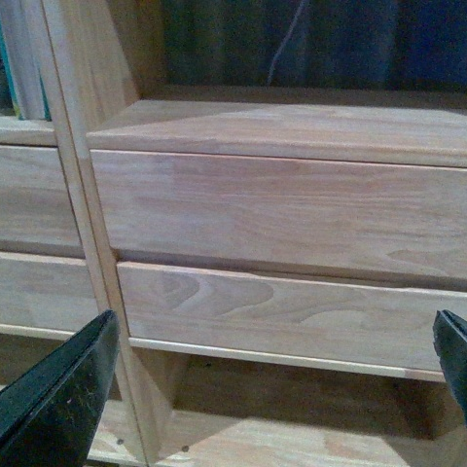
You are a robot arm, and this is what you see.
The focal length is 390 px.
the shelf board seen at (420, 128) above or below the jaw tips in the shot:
above
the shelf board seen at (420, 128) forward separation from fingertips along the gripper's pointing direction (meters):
0.352
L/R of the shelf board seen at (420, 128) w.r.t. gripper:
right
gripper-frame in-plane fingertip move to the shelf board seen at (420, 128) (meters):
right by 0.187, then down by 0.039
